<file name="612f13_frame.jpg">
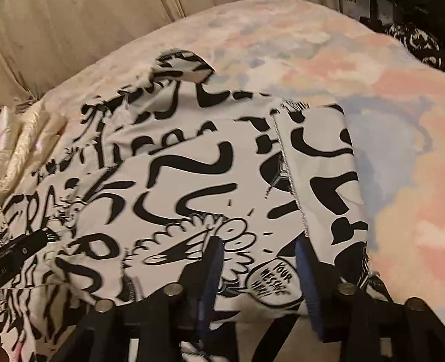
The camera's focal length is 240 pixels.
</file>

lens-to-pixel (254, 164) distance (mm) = 279
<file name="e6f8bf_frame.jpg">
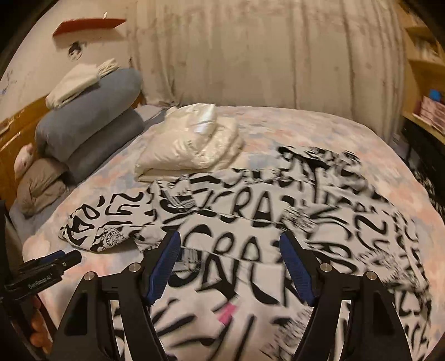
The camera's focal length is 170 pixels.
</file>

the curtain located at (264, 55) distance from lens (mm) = 1107
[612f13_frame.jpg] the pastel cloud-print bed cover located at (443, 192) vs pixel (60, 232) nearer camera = pastel cloud-print bed cover located at (443, 192)
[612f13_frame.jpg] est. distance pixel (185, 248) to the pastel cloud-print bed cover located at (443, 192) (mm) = 301
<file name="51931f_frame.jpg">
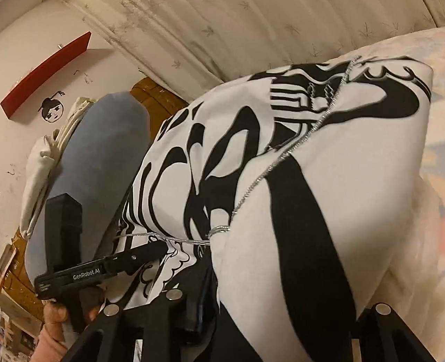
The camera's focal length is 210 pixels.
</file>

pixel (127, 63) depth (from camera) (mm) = 1464
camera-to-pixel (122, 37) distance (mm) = 1126
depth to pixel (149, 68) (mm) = 1274
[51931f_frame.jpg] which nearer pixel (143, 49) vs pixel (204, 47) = pixel (204, 47)
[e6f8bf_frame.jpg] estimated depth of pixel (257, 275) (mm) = 313
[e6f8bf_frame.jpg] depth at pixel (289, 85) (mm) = 1210
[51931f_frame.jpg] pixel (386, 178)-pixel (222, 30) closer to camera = pixel (386, 178)
